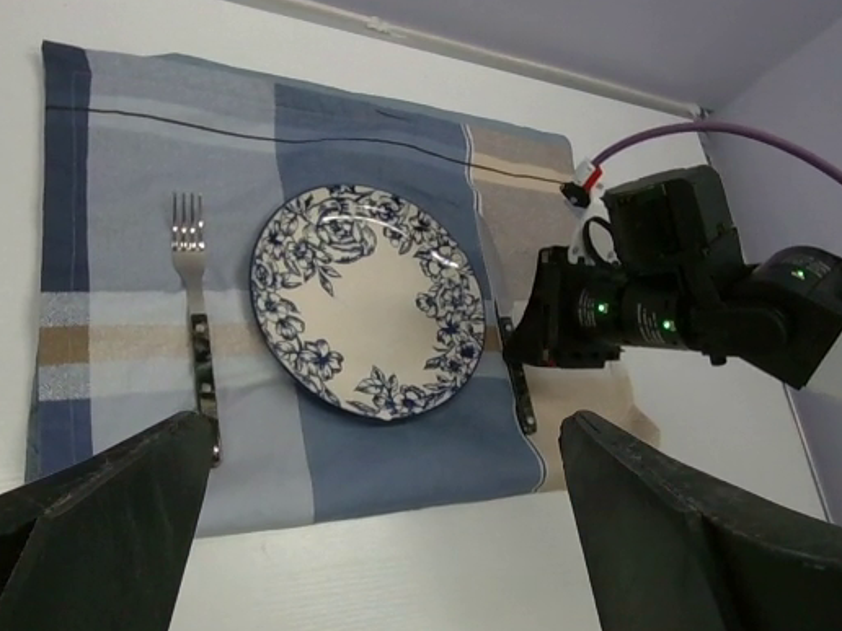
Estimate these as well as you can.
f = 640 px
Measured left/right from the fingertips, the plate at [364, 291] sits 3.3 cm to the left.
The forward offset of the plate from the gripper's fingertips along the gripper's pointing direction is 30.7 cm.
